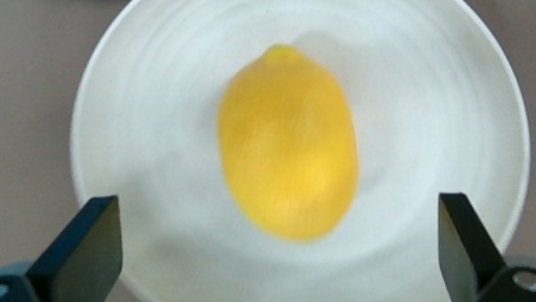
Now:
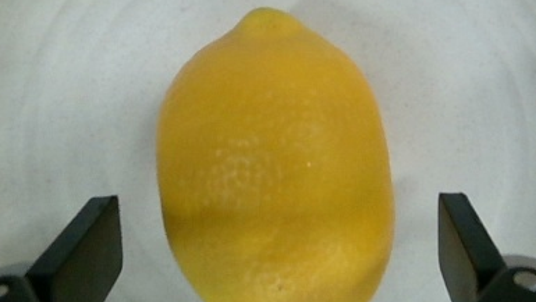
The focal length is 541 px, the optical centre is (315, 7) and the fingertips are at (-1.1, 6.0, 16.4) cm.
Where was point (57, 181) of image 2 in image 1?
[146, 146]
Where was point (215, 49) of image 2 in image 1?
[249, 70]
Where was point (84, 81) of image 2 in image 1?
[162, 86]
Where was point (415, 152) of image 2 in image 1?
[377, 128]
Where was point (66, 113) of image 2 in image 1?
[151, 106]
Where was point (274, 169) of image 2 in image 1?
[285, 143]
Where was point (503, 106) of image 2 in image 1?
[435, 101]
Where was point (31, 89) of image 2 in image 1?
[130, 92]
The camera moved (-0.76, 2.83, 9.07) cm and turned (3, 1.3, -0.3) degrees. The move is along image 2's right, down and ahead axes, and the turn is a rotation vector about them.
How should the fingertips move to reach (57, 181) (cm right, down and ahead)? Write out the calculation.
Match in image 1: (146, 146)
Lens distortion: small
Corrected for the turn = (146, 146) rotated by (-3, -1.3, 0.3) degrees = (129, 177)
Shift in x = 129 - 57 = 72 px
Pixels from centre = 129 - 315 = -186 px
Depth = (focal length * move right - pixels from centre * move ahead) / shift = (541 * (-0.76) - (-186) * 9.07) / 72 = (-411.16 - (-1687.02)) / 72 = 1275.86 / 72 = 17.7 cm
Right of the camera = (x - centre x) * depth / focal length = (57 - 315) * 17.7 / 541 = -8.4 cm
Down from the camera = (y - centre y) * depth / focal length = (181 - 7) * 17.7 / 541 = 5.7 cm
Offset = (right, down, depth) - fingertips = (-8.4, 5.7, 17.7) - (-1.1, 6.0, 16.4) = (-7.3, -0.3, 1.3) cm
Between the fingers? no
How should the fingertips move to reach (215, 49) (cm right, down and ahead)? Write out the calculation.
Match in image 1: (249, 70)
Lens distortion: small
Corrected for the turn = (249, 70) rotated by (-3, -1.3, 0.3) degrees = (236, 99)
Shift in y = 99 - 49 = 50 px
Pixels from centre = 99 - 7 = 92 px
Depth = (focal length * move down - pixels from centre * move ahead) / shift = (541 * 2.83 - 92 * 9.07) / 50 = (1531.03 - 834.44) / 50 = 696.59 / 50 = 13.9 cm
Right of the camera = (x - centre x) * depth / focal length = (215 - 315) * 13.9 / 541 = -2.6 cm
Down from the camera = (y - centre y) * depth / focal length = (49 - 7) * 13.9 / 541 = 1.1 cm
Offset = (right, down, depth) - fingertips = (-2.6, 1.1, 13.9) - (-1.1, 6.0, 16.4) = (-1.5, -4.9, -2.5) cm
Between the fingers? no
